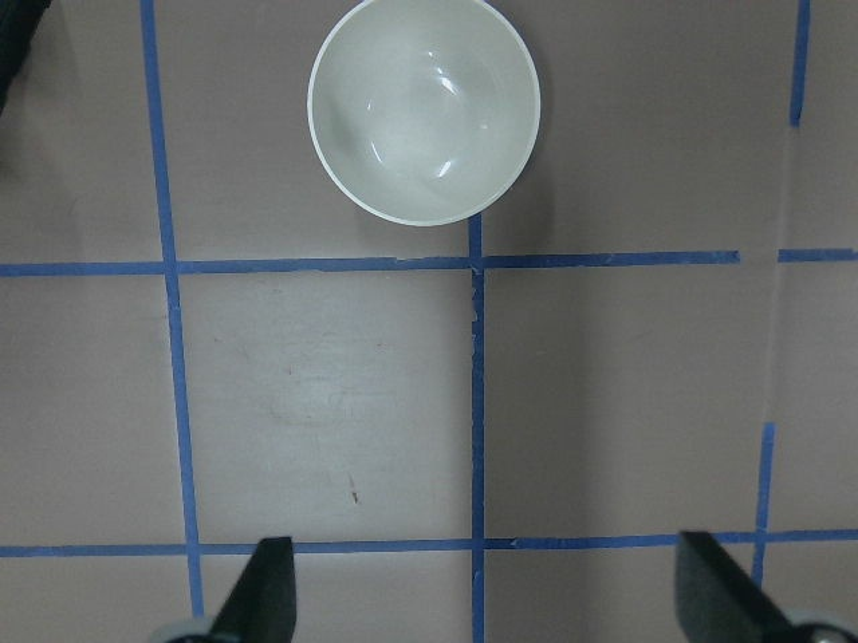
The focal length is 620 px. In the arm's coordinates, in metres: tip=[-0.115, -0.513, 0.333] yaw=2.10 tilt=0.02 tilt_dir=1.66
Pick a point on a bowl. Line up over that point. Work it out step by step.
Bowl: pixel (424, 93)
Where the gripper would land: (442, 343)
Offset right in the picture ~ -0.009 m
Offset up in the picture ~ 0.192 m
Picture right, in the arm's axes = (cos(yaw), sin(yaw)) = (cos(2.10), sin(2.10)) = (-0.505, 0.863)
Picture up, in the arm's axes = (-sin(yaw), cos(yaw)) = (-0.863, -0.505)
Move = offset right * picture right + offset up * picture up = -0.009 * (-0.505, 0.863) + 0.192 * (-0.863, -0.505) = (-0.161, -0.105) m
New position = tip + move = (-0.115, -0.513) + (-0.161, -0.105) = (-0.276, -0.618) m
Distance to move = sqrt((-0.161)**2 + (-0.105)**2) = 0.192 m
Lined up already (within 0.02 m)? 0.192 >= 0.02, so no
